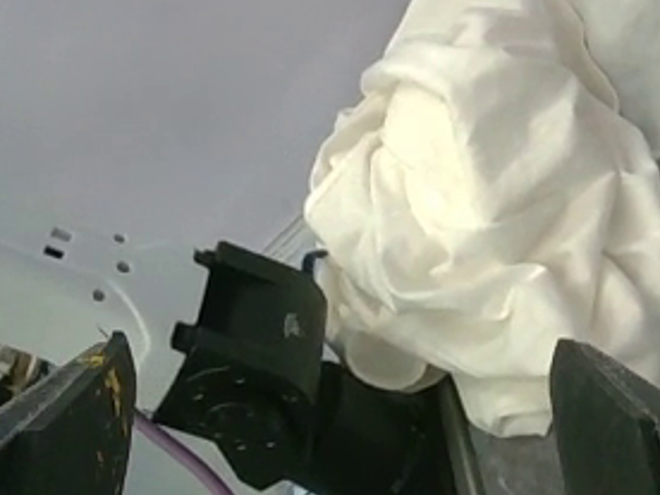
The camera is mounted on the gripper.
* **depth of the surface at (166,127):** 28.5 in
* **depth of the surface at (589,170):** 16.3 in
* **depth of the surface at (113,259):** 15.8 in
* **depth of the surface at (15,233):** 15.1 in
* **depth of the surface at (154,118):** 28.3 in
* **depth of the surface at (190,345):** 15.5 in
